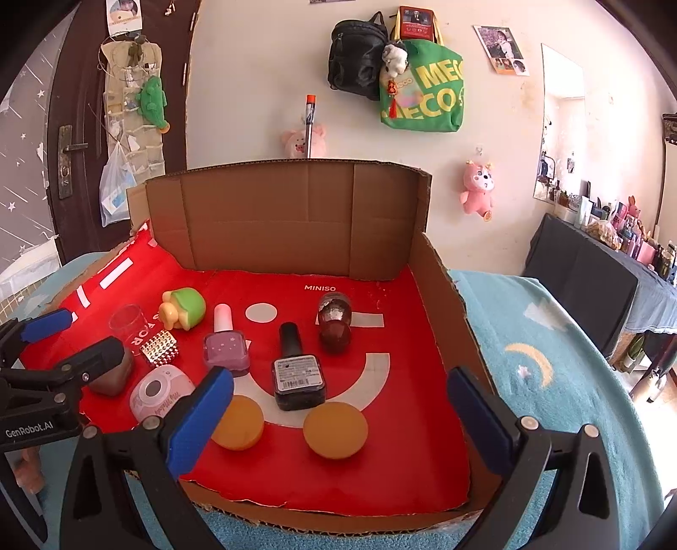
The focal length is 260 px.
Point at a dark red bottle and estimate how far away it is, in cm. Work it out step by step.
Location: (334, 323)
Opposite edges: (318, 322), (350, 323)
Span in the image = sqrt((350 - 318)^2 + (323 - 322)^2) = 32 px
Real span: about 2.7 cm
Distance from the camera = focal length * real span / span in the image = 260 * 2.7 / 32 = 21.9 cm
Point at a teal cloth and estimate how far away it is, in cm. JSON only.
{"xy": [550, 360], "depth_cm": 20.0}
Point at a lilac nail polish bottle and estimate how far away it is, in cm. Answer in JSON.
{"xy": [224, 344], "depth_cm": 18.0}
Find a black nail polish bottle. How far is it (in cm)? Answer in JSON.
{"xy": [297, 371], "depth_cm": 16.4}
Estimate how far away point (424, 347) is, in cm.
19.1
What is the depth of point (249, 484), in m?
0.11
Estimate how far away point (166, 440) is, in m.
0.06
